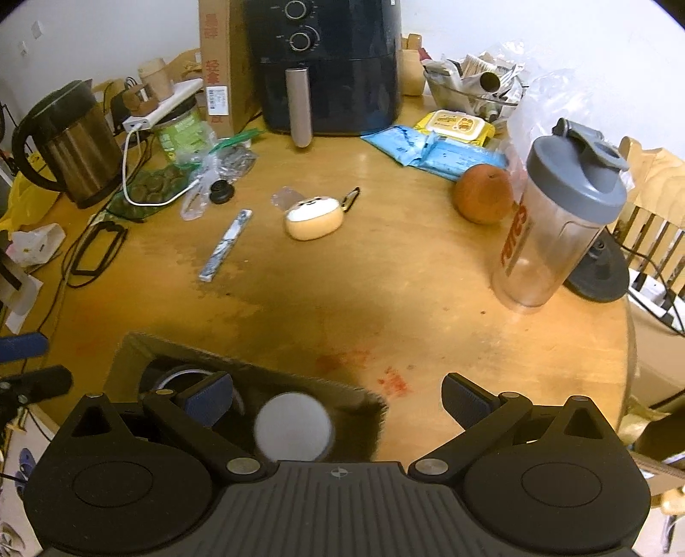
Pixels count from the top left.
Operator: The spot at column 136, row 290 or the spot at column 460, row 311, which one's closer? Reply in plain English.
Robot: The spot at column 460, row 311.
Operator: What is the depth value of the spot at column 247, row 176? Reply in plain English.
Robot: Estimated at 481 mm.
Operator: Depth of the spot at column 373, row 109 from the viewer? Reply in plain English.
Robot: About 473 mm from the camera.
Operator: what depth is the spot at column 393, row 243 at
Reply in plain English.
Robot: That's 378 mm.
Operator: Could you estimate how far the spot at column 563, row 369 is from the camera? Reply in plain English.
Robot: About 270 mm.
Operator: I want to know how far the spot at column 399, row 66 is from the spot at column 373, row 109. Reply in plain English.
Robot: Close to 105 mm.
